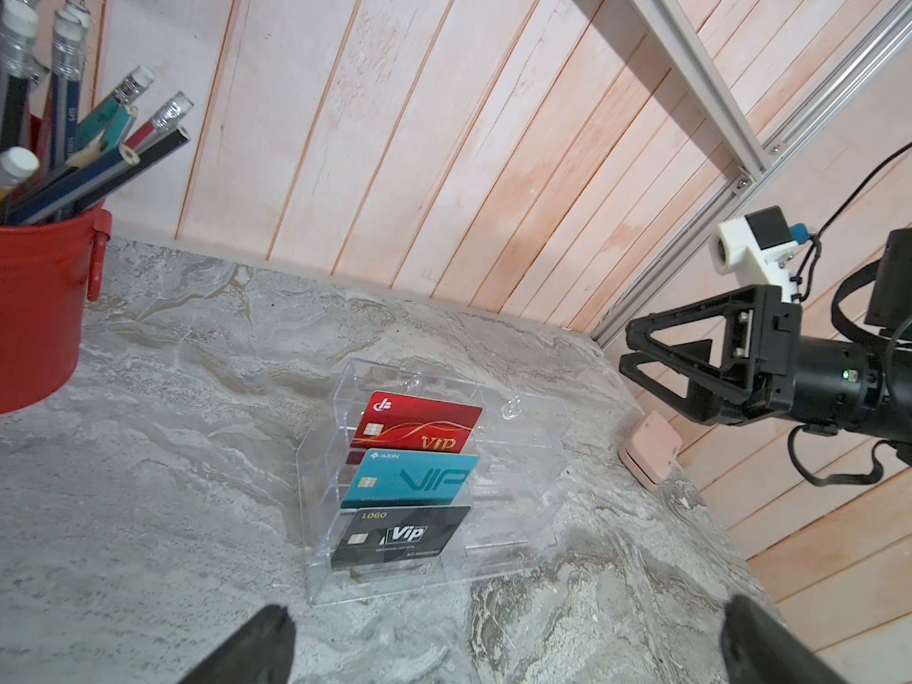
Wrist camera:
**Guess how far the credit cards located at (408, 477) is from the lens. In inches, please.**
about 11.3 inches

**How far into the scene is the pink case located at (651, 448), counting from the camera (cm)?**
about 60.2 centimetres

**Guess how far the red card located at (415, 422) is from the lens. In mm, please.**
about 286 millimetres

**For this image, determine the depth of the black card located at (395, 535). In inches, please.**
about 11.2 inches

